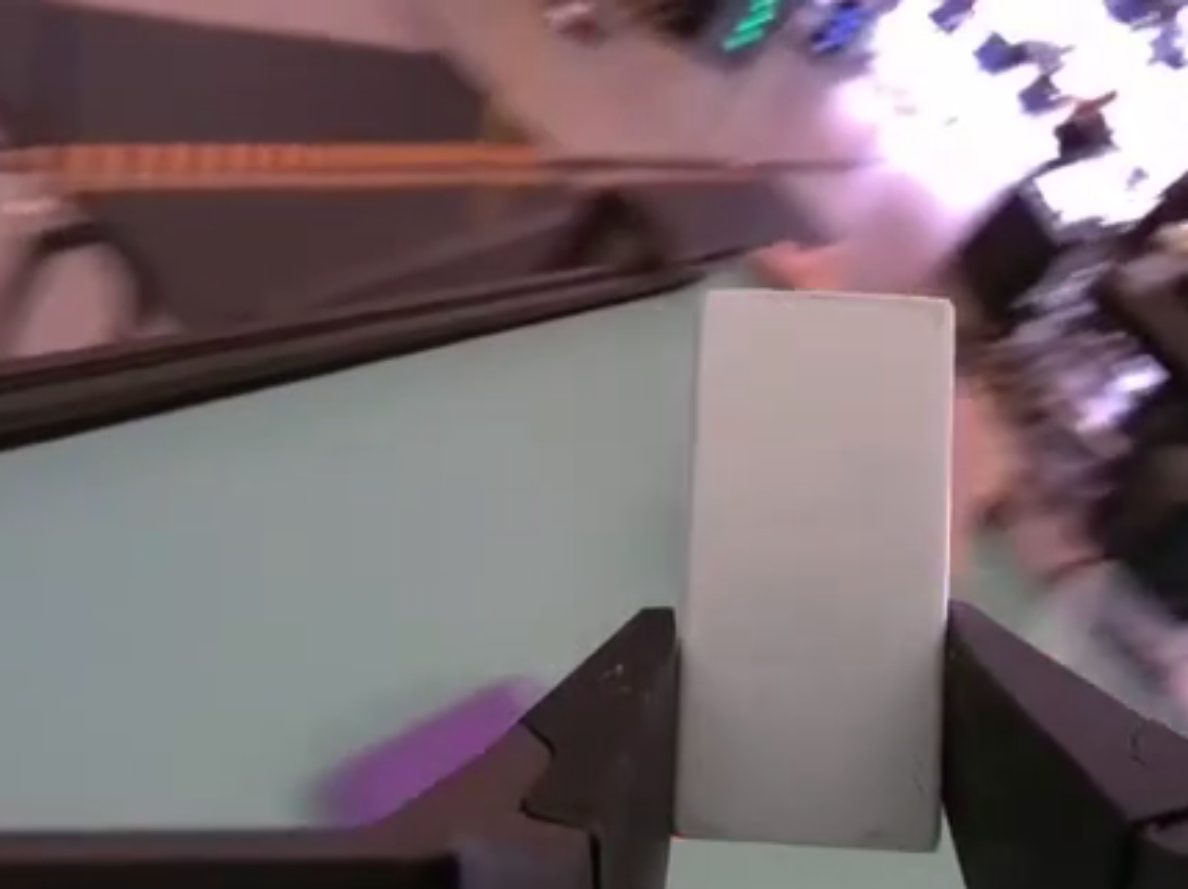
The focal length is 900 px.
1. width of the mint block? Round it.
3 centimetres.
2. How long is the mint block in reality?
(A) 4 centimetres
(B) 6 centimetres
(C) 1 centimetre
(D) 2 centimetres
B
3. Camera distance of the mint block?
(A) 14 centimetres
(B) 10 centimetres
B
